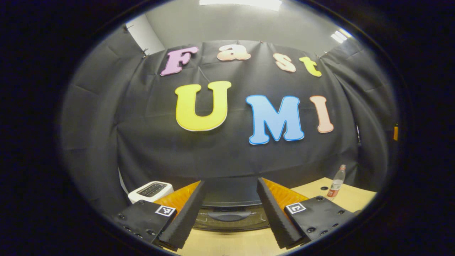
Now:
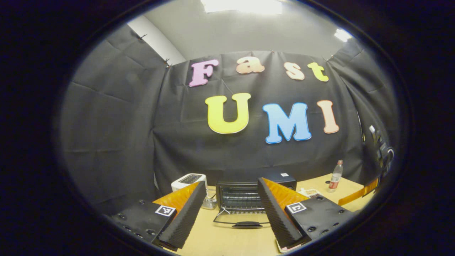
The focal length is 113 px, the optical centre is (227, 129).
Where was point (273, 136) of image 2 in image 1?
[259, 135]
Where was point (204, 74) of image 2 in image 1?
[180, 61]
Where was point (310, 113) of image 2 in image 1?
[303, 109]
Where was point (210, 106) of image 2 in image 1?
[180, 96]
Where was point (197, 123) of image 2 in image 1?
[164, 118]
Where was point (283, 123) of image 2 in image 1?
[270, 120]
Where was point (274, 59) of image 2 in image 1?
[262, 49]
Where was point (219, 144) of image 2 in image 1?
[191, 144]
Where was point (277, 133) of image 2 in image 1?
[263, 131]
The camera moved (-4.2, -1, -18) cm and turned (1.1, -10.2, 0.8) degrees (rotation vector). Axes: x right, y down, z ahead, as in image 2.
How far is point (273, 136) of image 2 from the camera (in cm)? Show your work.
Match in image 1: (259, 135)
Lens distortion: small
With the camera's turn undone = (259, 135) rotated by (-1.1, 10.2, -0.8) degrees = (282, 137)
Shift in x = 282 - 273 = 9 px, too small to triangulate
Estimated depth: about 74.3 cm
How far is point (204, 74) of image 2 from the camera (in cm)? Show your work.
Match in image 1: (180, 61)
Lens distortion: too large to triangulate
Estimated depth: about 103.7 cm
